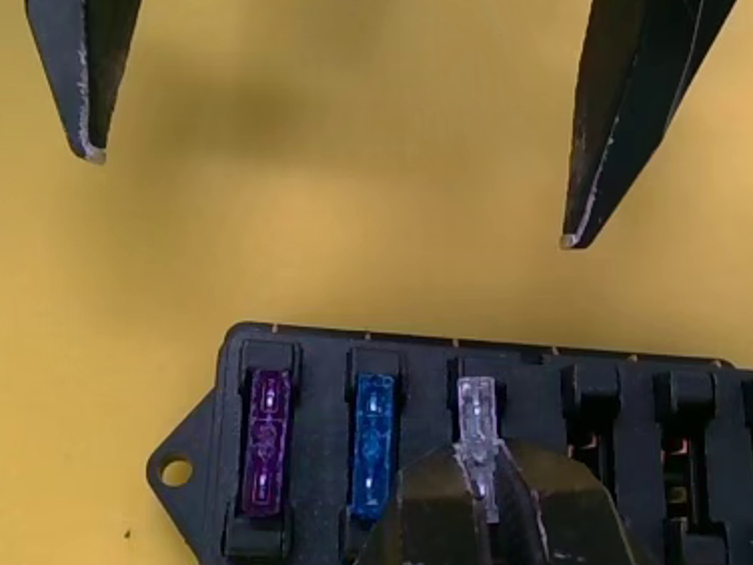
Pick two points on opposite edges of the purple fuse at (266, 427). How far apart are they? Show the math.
Physical span ≈ 2.1 cm
Endpoints: (259, 515), (272, 371)
Apparent span = √((272 − 259)² + (515 − 371)²) = 145 px
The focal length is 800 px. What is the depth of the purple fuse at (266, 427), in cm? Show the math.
Depth = focal length × physical span / apparent span = 800 × 2.1 / 145 = 11.6 cm
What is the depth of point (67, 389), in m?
0.134
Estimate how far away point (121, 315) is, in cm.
13.9
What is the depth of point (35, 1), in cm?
10.3
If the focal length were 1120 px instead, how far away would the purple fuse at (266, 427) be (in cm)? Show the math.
Depth = focal length × physical span / apparent span = 1120 × 2.1 / 145 = 16.2 cm
